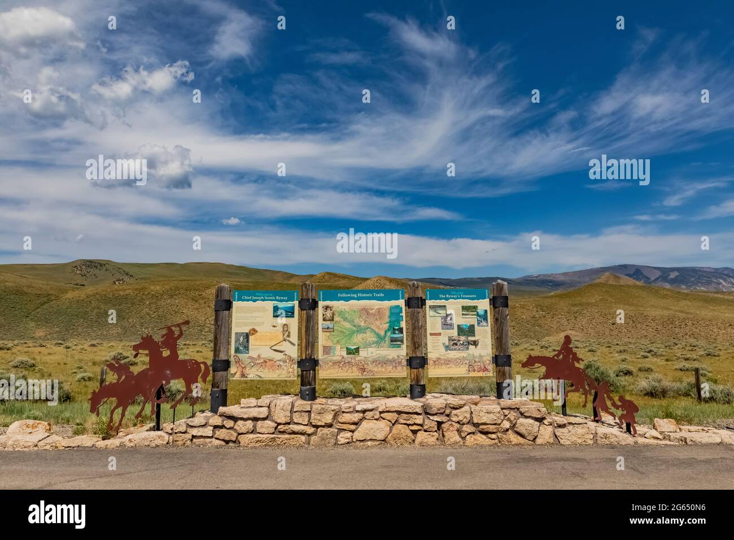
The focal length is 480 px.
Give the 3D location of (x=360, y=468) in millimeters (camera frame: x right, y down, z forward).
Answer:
(-101, 3078, 7453)

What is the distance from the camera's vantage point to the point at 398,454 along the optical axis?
27.3 ft

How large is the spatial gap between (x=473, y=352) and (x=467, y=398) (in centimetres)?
95

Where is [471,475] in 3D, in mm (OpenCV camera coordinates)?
(1529, 3013, 7055)

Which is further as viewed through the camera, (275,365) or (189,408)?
(189,408)

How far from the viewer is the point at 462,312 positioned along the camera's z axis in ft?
32.8

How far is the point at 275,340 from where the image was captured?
32.2 feet

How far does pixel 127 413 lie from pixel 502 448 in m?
9.14

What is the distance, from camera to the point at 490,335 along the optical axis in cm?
997

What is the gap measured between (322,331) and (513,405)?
4.00 metres

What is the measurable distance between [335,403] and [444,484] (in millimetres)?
3246

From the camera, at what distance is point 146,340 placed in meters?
9.51

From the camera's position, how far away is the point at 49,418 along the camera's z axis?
1188cm

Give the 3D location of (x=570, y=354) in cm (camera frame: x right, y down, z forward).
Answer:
(421, 174, 993)

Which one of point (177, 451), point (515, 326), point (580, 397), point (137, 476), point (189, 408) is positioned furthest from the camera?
point (515, 326)

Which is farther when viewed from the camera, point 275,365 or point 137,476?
point 275,365

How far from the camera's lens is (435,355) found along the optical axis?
9852 mm

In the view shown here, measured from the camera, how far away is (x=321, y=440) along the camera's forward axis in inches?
354

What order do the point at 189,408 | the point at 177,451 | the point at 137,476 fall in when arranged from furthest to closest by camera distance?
1. the point at 189,408
2. the point at 177,451
3. the point at 137,476

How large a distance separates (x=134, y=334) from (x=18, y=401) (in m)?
55.5

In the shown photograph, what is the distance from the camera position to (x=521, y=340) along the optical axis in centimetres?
5966

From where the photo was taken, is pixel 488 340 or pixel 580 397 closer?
pixel 488 340

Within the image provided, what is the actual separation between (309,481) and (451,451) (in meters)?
2.88
